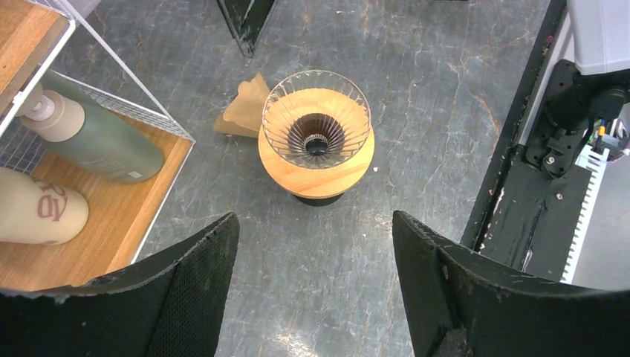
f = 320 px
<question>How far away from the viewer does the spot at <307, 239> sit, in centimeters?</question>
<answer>Approx. 44.7 centimeters</answer>
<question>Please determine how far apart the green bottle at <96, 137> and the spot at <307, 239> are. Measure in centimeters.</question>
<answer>Approx. 27.7 centimeters</answer>
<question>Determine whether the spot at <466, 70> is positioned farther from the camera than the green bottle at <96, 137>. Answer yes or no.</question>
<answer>Yes</answer>
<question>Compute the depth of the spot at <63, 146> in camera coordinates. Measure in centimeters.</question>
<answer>Approx. 32.4 centimeters</answer>
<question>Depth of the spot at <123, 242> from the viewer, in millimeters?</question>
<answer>Approx. 431 millimeters</answer>
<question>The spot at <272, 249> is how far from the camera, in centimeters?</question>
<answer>Approx. 44.3 centimeters</answer>
